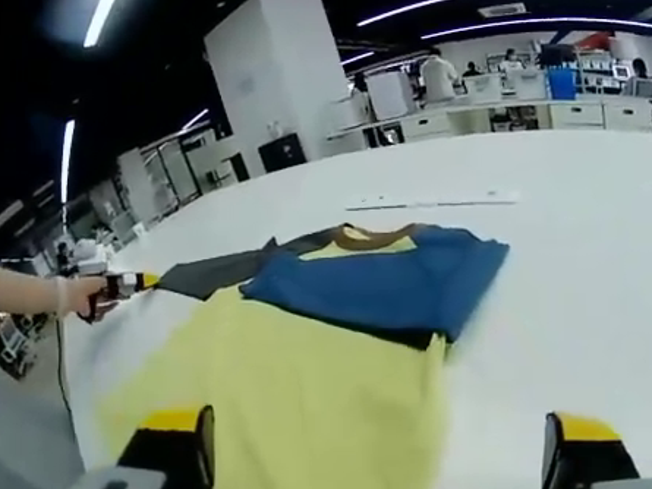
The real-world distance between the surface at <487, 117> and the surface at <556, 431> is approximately 16 ft.
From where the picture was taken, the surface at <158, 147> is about 17 ft away.
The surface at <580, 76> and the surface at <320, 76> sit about 16 ft from each other.
